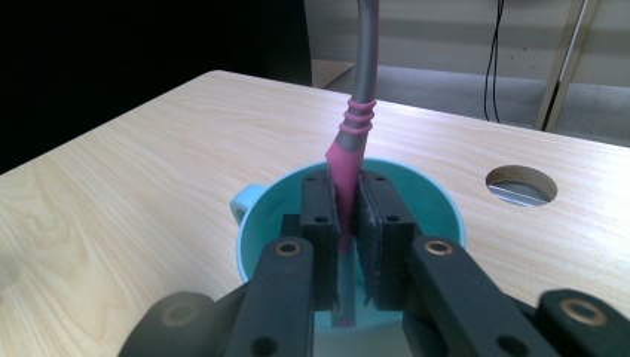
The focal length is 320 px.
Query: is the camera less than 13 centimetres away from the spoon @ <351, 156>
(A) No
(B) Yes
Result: (B) Yes
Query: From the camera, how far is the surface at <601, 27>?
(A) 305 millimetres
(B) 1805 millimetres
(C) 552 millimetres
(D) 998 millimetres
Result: (D) 998 millimetres
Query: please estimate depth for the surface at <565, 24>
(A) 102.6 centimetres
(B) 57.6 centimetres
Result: (A) 102.6 centimetres
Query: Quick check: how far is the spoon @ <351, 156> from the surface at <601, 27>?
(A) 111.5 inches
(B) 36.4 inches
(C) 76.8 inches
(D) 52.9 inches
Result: (D) 52.9 inches
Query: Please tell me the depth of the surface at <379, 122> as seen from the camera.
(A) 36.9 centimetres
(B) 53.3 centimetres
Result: (A) 36.9 centimetres
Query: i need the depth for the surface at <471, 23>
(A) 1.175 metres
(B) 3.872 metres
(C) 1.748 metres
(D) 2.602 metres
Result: (A) 1.175 metres
